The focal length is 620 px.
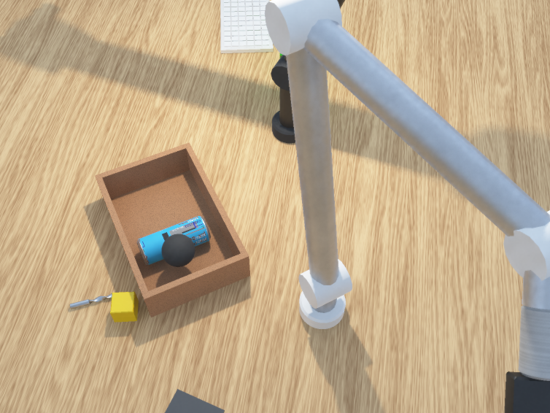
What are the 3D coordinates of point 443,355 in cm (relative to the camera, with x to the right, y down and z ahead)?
(29.9, 26.5, 110.5)

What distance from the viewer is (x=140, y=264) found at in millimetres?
1206

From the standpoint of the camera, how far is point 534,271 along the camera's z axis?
2.232 ft

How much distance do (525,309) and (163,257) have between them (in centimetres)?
69.9

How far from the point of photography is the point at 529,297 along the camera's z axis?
685mm

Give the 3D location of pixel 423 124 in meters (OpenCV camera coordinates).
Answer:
(0.165, -0.092, 0.694)

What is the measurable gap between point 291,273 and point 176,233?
0.232 meters

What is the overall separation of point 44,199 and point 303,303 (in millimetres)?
589

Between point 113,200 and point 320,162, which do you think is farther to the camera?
point 113,200

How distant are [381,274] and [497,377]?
0.273 m

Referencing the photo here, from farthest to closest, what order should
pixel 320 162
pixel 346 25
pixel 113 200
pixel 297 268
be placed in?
pixel 346 25 > pixel 113 200 > pixel 297 268 > pixel 320 162

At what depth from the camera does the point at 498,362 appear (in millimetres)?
1099

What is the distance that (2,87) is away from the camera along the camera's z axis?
1.481m

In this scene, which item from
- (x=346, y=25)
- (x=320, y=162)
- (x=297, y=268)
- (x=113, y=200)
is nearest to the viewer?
(x=320, y=162)

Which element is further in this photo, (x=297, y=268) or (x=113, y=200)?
(x=113, y=200)

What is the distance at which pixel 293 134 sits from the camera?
53.48 inches

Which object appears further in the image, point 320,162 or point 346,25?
point 346,25

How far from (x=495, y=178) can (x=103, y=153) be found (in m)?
0.926

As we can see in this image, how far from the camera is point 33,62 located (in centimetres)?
153.1

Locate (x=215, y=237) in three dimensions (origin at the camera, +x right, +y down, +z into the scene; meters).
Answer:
(-0.118, 0.062, 1.241)

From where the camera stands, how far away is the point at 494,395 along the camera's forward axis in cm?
106.5

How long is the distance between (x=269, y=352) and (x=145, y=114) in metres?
0.639

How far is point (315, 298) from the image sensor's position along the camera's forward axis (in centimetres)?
103.7
